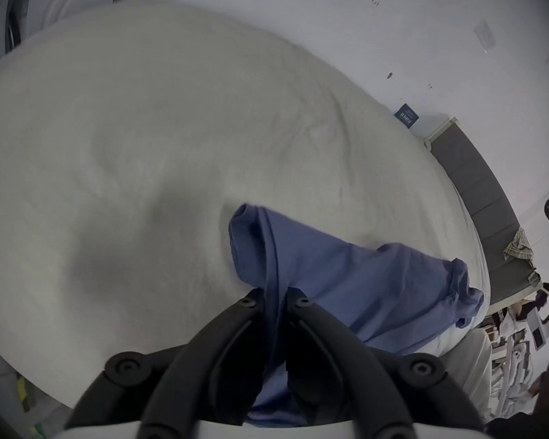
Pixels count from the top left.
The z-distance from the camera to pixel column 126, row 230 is 12 centimetres.
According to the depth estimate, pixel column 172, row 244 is 13 centimetres from the camera.
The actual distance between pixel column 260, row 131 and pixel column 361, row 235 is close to 19 centimetres.
